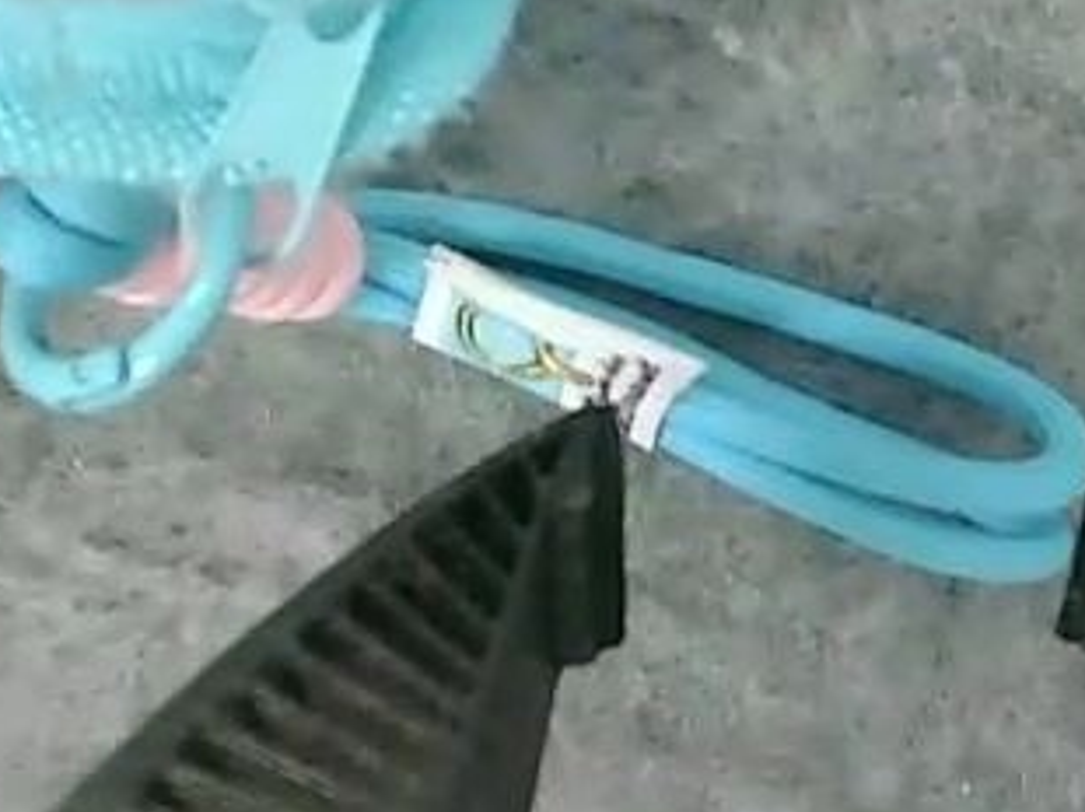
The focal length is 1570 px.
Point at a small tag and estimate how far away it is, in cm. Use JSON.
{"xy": [477, 316], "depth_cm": 17.6}
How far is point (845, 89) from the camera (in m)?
0.19
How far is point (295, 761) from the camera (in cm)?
9.1
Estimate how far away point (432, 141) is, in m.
0.18
